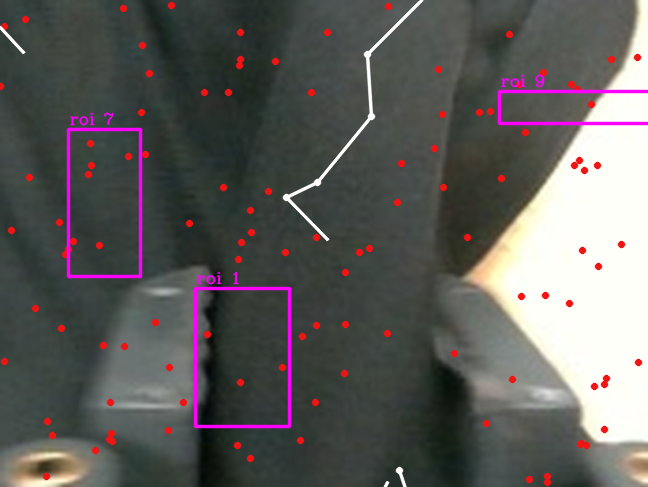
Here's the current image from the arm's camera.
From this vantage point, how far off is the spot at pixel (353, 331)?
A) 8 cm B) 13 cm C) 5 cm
A
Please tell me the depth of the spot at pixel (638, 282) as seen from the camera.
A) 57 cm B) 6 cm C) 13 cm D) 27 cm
C
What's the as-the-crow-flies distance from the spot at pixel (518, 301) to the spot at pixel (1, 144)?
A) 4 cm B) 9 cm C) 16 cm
B
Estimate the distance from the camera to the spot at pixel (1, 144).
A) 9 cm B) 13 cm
B
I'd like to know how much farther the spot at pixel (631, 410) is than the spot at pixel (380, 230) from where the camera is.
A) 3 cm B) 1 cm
A
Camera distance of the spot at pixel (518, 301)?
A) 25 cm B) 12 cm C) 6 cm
B
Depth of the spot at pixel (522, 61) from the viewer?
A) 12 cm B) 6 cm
A
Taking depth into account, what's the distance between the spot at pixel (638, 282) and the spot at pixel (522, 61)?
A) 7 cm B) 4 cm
B
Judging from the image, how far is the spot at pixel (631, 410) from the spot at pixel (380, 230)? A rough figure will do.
5 cm
